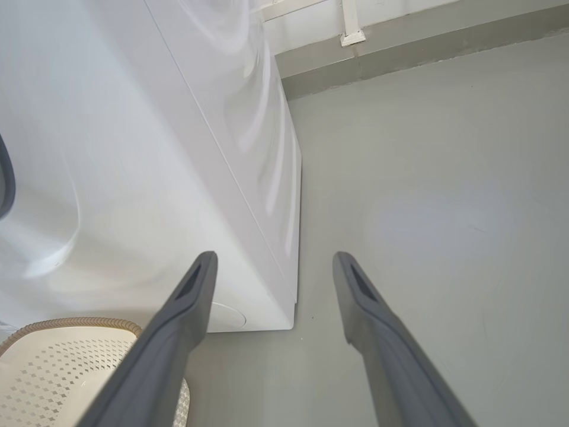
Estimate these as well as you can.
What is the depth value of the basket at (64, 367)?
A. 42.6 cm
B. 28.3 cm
A
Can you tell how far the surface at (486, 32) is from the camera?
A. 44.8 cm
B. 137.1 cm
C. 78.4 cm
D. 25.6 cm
C
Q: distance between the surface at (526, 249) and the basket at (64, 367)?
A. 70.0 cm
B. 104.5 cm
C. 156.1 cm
A
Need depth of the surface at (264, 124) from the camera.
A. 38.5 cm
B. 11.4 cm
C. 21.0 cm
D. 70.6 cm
A
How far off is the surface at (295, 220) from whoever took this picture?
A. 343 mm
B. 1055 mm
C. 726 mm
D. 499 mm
D
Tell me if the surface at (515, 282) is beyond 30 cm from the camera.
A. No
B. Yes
B
